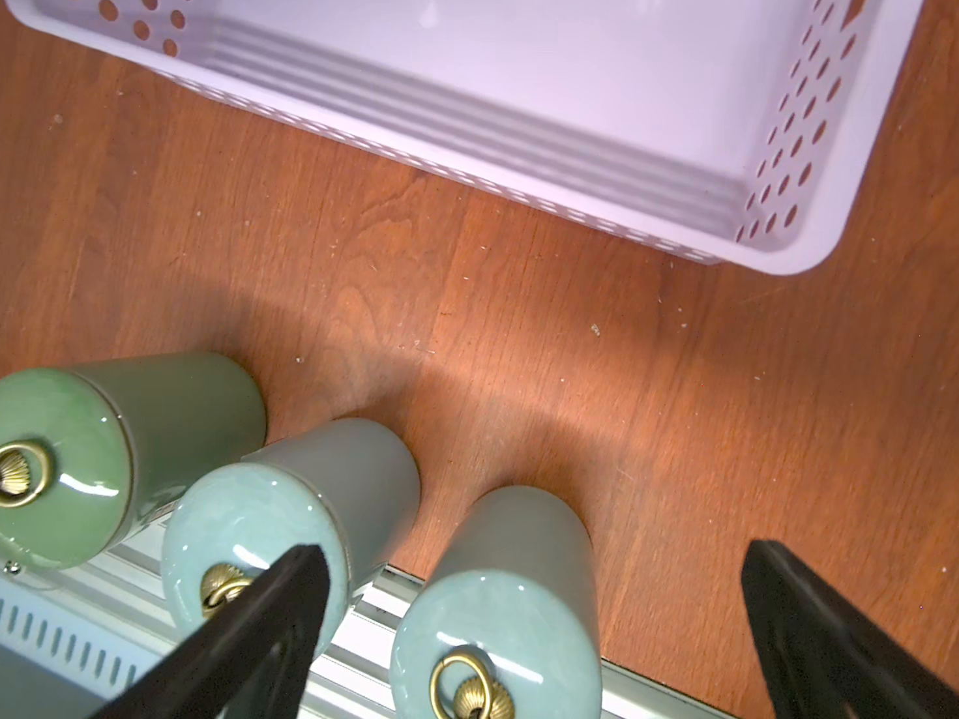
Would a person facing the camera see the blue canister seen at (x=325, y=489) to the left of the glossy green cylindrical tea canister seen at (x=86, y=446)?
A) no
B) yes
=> B) yes
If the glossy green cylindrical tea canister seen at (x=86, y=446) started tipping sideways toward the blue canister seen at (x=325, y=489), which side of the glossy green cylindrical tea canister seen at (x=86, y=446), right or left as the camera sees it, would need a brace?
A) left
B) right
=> B) right
